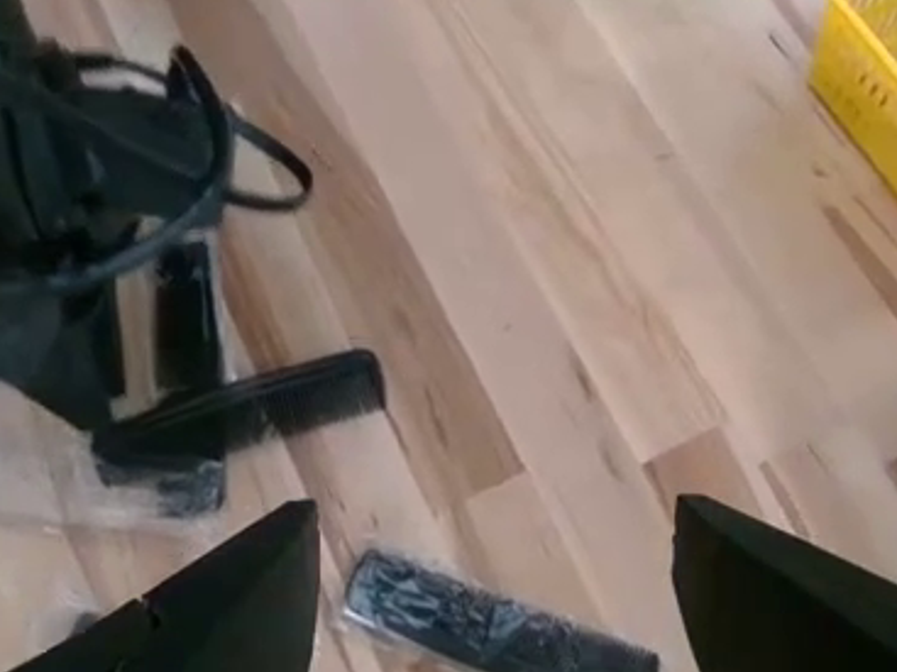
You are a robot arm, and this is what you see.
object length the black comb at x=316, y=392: 126 millimeters
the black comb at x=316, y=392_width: 28 millimeters
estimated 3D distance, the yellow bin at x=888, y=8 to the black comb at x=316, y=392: 313 millimeters
